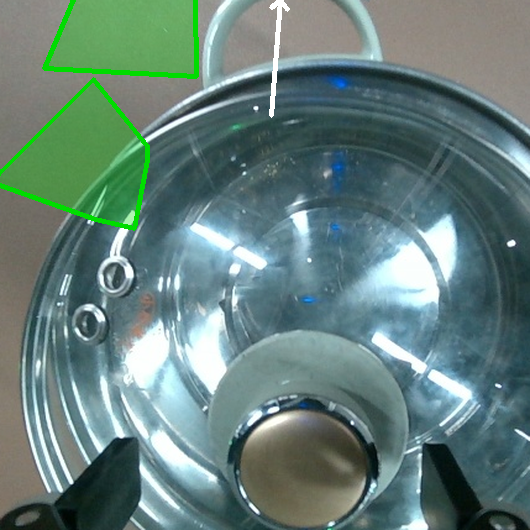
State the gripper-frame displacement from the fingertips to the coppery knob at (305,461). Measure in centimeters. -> right: 0.9 cm, up: 1.8 cm, back: 3.2 cm
